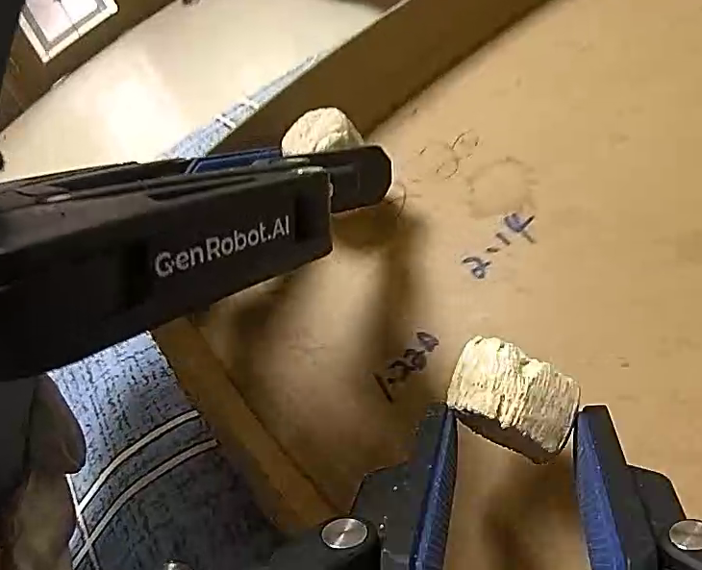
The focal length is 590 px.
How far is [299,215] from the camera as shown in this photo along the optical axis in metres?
0.12

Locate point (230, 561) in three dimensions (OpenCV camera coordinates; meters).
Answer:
(-0.036, 0.074, 0.147)

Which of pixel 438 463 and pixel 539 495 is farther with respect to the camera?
pixel 539 495

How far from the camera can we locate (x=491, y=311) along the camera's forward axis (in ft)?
0.55

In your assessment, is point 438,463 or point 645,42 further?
point 645,42

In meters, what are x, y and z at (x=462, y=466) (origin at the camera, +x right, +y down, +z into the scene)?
(0.027, 0.047, 0.146)

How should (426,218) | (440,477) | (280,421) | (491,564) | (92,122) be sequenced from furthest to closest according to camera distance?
(92,122)
(426,218)
(280,421)
(491,564)
(440,477)

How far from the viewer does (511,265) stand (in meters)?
0.17

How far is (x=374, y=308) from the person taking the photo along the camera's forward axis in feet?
0.61

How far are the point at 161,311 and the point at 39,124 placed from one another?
3079mm

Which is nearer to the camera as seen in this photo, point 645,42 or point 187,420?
point 187,420

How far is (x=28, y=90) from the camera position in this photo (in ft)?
9.05

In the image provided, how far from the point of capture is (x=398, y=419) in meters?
0.16

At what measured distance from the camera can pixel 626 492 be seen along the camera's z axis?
3.11 inches

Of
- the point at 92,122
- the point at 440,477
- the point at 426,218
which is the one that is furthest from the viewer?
the point at 92,122

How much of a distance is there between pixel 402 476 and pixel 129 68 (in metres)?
2.83

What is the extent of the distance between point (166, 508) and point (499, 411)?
0.11 m

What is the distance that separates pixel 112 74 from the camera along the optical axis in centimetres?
256.1

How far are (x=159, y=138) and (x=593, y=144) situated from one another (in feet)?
6.58

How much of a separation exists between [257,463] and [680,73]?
0.676ft

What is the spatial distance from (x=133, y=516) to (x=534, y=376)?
0.13 meters

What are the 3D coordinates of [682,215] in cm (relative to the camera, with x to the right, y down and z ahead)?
(10.2, -2.2, 16.2)

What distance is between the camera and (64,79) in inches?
111.79
